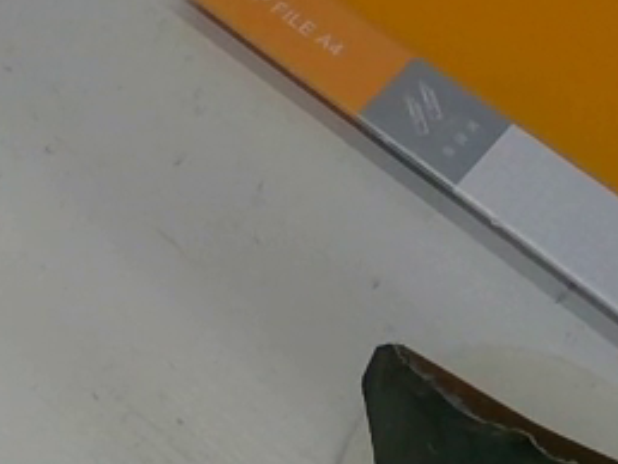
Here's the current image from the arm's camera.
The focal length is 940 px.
is the flat white disc at (x=568, y=405) closer than 50 cm to the camera
(Y/N) Y.
What depth does the camera see pixel (x=298, y=182) at in cm? Approximately 34.0 cm.
Please compute the straight-line distance between the flat white disc at (x=568, y=405) and pixel (x=298, y=182). (Unit: cm) Approximately 11.5 cm.
I'm wondering how far pixel (x=245, y=304) is from pixel (x=56, y=116). (Unit: cm) Approximately 10.1 cm.
Tell me the depth offset from pixel (x=68, y=388) to pixel (x=267, y=70). (Unit: cm) Approximately 5.8 cm.
What's the depth to pixel (x=245, y=304) in cm? Approximately 31.9 cm.
From the camera, how far is pixel (x=56, y=116) in cm? Approximately 34.0 cm.
